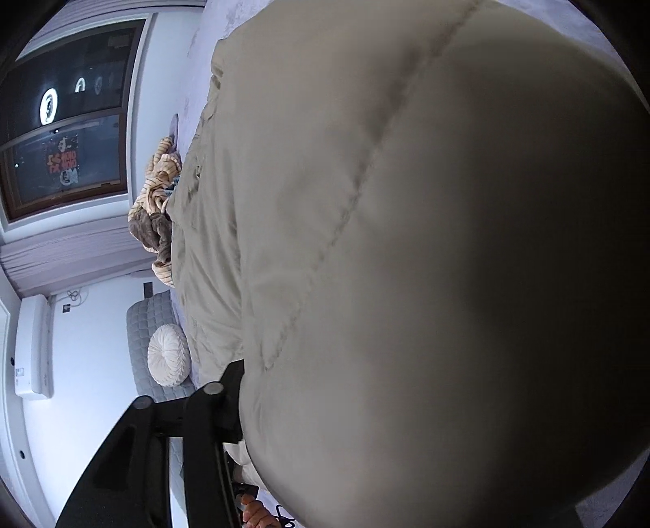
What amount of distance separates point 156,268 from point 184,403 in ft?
2.558

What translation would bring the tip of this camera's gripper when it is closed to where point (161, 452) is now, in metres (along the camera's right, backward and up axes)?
(-0.049, 0.078, -0.016)

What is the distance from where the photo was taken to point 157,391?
1.191m

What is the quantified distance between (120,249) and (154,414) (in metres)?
2.197

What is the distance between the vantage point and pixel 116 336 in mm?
1458

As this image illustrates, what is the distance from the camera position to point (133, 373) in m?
1.235

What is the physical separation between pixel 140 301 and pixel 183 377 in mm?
872

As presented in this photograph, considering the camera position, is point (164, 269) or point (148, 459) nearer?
point (148, 459)

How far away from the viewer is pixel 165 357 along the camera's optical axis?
117.5cm

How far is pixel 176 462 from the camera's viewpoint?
94.5 centimetres

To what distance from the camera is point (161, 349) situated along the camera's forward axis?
121.2 cm

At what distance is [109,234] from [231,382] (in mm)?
2112

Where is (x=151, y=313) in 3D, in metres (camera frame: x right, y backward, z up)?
(-1.201, -1.513, -0.258)

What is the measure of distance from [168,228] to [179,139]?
483 mm

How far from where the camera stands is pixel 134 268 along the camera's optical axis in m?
1.826

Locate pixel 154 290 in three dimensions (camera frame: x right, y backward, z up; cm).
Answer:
(-147.6, -192.1, -10.9)

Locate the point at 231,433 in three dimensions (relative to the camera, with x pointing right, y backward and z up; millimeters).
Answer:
(-27, -64, -49)

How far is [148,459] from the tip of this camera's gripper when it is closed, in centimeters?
9.9

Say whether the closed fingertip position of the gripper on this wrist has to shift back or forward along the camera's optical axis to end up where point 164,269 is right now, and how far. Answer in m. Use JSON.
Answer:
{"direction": "forward", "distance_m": 0.559}

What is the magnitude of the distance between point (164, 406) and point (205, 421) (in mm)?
22

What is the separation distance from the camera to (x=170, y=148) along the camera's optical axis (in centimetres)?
89.1

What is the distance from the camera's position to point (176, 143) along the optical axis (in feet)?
2.945
